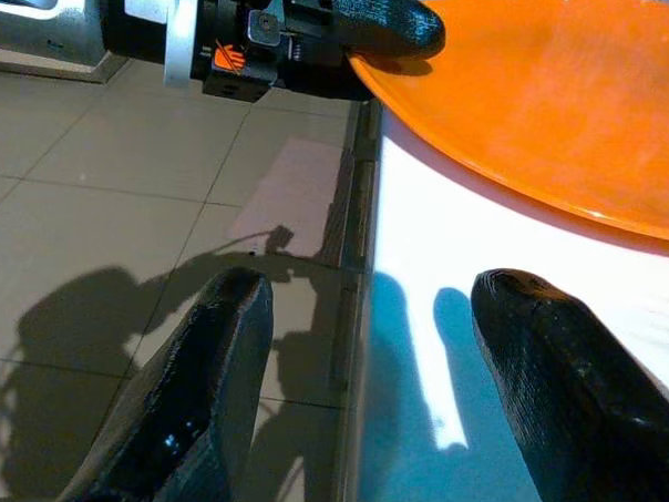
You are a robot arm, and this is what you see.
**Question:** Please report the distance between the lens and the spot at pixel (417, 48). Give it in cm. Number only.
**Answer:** 18.4

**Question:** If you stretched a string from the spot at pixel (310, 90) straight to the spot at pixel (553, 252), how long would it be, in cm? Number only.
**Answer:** 12.2

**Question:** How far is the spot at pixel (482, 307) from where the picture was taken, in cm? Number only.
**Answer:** 10.3

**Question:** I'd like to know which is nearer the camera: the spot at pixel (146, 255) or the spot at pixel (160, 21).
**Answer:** spot at pixel (160, 21)

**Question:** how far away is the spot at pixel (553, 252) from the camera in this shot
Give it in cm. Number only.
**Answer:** 13.9

